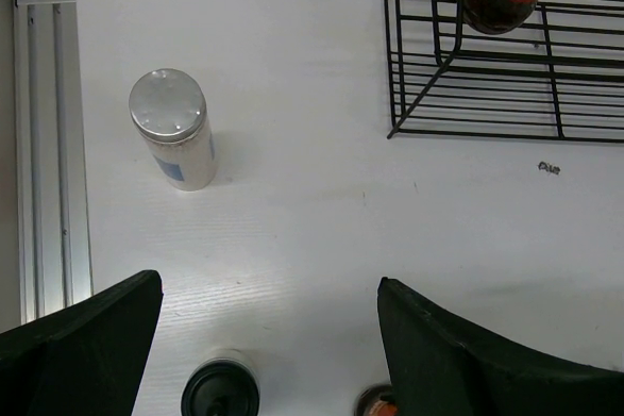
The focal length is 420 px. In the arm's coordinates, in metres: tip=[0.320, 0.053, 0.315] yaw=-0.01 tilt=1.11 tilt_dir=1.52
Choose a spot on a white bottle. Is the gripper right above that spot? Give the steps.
White bottle: pixel (173, 131)
Going straight down, the gripper lands at: (253, 314)
Offset right in the image ≈ -0.066 m
Offset up in the image ≈ 0.129 m
Image right, in the arm's axes = (cos(yaw), sin(yaw)) = (cos(-0.01), sin(-0.01)) = (1.000, -0.010)
Image up, in the arm's axes = (-sin(yaw), cos(yaw)) = (0.010, 1.000)
Move = offset right * image right + offset up * image up = -0.066 * (1.000, -0.010) + 0.129 * (0.010, 1.000) = (-0.065, 0.130) m
Goal = tip + move = (0.320, 0.053) + (-0.065, 0.130) = (0.255, 0.183) m
Distance to move = sqrt((-0.065)^2 + 0.130^2) = 0.145 m
Lined up (within 0.02 m)? 0.145 >= 0.02, so no
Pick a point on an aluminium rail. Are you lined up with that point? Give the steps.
Aluminium rail: pixel (45, 147)
Going straight down, the gripper lands at: (253, 314)
Offset right in the image ≈ -0.243 m
Offset up in the image ≈ 0.184 m
Image right, in the arm's axes = (cos(yaw), sin(yaw)) = (cos(-0.01), sin(-0.01)) = (1.000, -0.010)
Image up, in the arm's axes = (-sin(yaw), cos(yaw)) = (0.010, 1.000)
Move = offset right * image right + offset up * image up = -0.243 * (1.000, -0.010) + 0.184 * (0.010, 1.000) = (-0.241, 0.186) m
Goal = tip + move = (0.320, 0.053) + (-0.241, 0.186) = (0.079, 0.239) m
Distance to move = sqrt((-0.241)^2 + 0.186^2) = 0.304 m
Lined up (within 0.02 m)? 0.304 >= 0.02, so no
